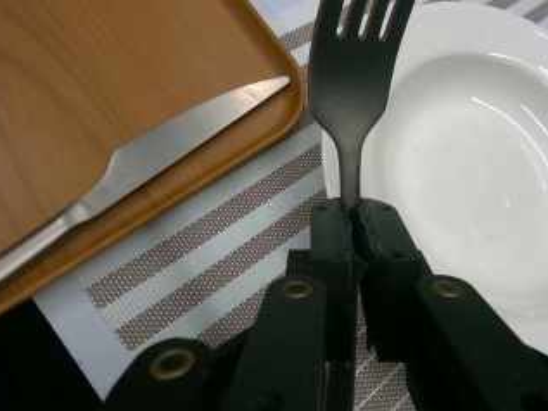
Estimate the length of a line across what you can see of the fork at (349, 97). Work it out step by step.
Physical span: about 2.3 cm
Edges: (309, 87), (384, 107)
Apparent span = sqrt((384 - 309)^2 + (107 - 87)^2) = 78 px
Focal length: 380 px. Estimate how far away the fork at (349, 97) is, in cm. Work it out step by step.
Depth = focal length * physical span / apparent span = 380 * 2.3 / 78 = 11.2 cm
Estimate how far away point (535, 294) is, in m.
0.203
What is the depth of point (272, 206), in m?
0.193
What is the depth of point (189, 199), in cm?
18.3
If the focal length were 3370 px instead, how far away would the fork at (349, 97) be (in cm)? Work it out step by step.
Depth = focal length * physical span / apparent span = 3370 * 2.3 / 78 = 99.4 cm
